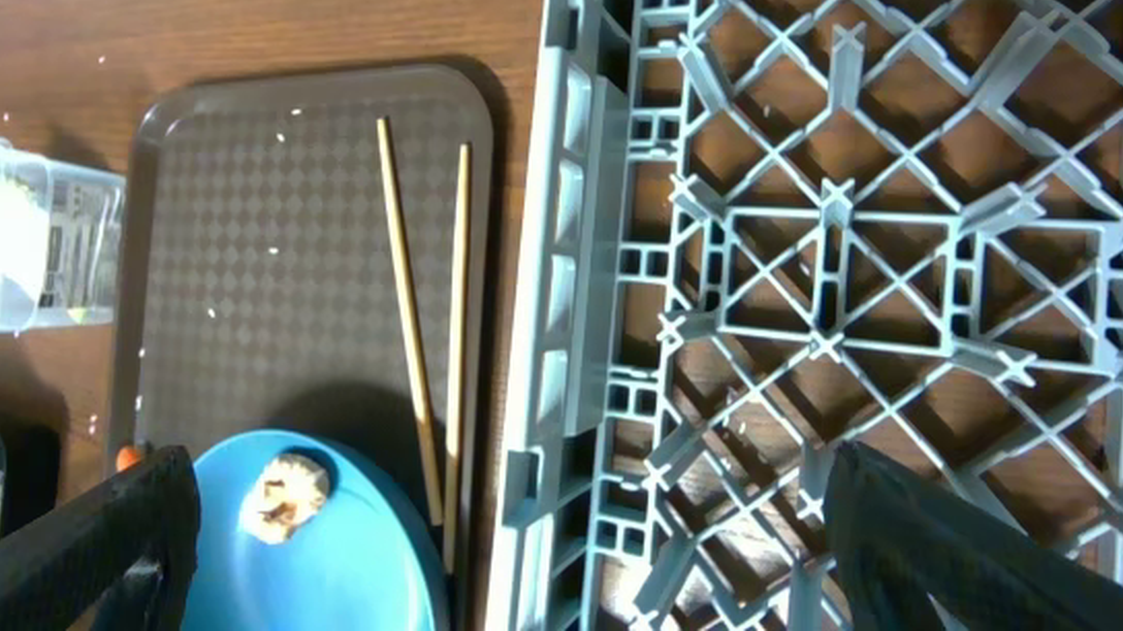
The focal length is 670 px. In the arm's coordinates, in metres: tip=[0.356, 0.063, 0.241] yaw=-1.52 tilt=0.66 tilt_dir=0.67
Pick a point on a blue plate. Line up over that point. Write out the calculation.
Blue plate: at (351, 576)
Where the gripper would land: (731, 378)
Offset right in the image ≈ -0.217 m
Offset up in the image ≈ -0.123 m
Image right, in the arm's axes = (cos(yaw), sin(yaw)) = (cos(-1.52), sin(-1.52)) = (0.051, -0.999)
Image up, in the arm's axes = (-sin(yaw), cos(yaw)) = (0.999, 0.051)
Move = offset right × image right + offset up × image up = -0.217 × (0.051, -0.999) + (-0.123) × (0.999, 0.051) = (-0.134, 0.211) m
Target = tip + move = (0.356, 0.063) + (-0.134, 0.211) = (0.222, 0.274) m
Distance to move = √((-0.134)² + 0.211²) = 0.250 m
Lined up already (within 0.02 m)? 0.250 ≥ 0.02, so no
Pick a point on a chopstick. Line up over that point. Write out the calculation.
Chopstick: at (384, 135)
Where the gripper would land: (731, 378)
Offset right in the image ≈ -0.196 m
Offset up in the image ≈ 0.138 m
Image right, in the arm's axes = (cos(yaw), sin(yaw)) = (cos(-1.52), sin(-1.52)) = (0.051, -0.999)
Image up, in the arm's axes = (-sin(yaw), cos(yaw)) = (0.999, 0.051)
Move = offset right × image right + offset up × image up = -0.196 × (0.051, -0.999) + 0.138 × (0.999, 0.051) = (0.128, 0.203) m
Target = tip + move = (0.356, 0.063) + (0.128, 0.203) = (0.484, 0.266) m
Distance to move = √(0.128² + 0.203²) = 0.240 m
Lined up already (within 0.02 m)? 0.240 ≥ 0.02, so no
